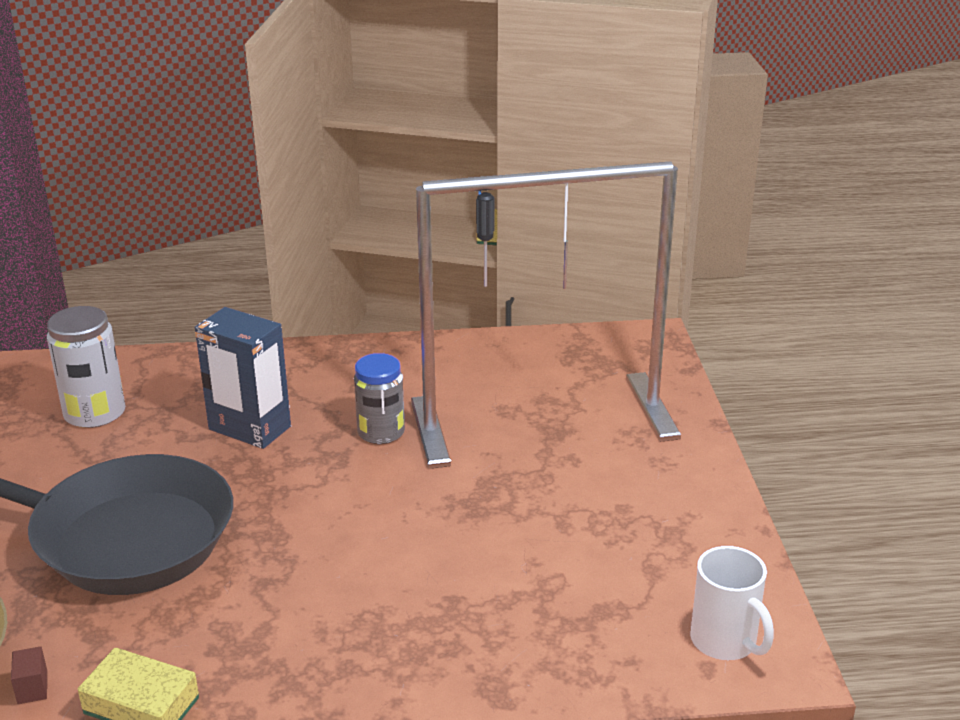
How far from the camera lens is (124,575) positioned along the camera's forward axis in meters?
1.517

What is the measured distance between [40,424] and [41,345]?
43.77 inches

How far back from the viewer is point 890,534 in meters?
2.865

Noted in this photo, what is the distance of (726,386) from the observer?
11.101 ft

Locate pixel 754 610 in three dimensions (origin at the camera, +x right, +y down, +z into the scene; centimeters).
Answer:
(29.1, 26.5, 137.4)

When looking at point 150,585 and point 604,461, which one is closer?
point 150,585

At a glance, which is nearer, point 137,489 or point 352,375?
point 137,489

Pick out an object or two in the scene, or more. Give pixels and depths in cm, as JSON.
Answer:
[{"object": "screwdriver", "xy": [485, 223], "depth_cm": 160.3}, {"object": "jar", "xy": [85, 366], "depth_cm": 172.8}]

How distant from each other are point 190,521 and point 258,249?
100.56 inches

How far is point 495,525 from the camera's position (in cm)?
159.9

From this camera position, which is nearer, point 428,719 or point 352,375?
point 428,719

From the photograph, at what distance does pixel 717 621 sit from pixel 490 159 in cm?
128.8

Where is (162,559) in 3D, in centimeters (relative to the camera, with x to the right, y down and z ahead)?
(-37.7, 23.7, 154.1)

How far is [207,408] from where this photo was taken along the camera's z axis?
1758mm

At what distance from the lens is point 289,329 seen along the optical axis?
220.8cm

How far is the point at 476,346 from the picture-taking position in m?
1.966

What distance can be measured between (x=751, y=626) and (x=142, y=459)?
30.82 inches

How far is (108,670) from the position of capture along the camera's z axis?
134.1 cm
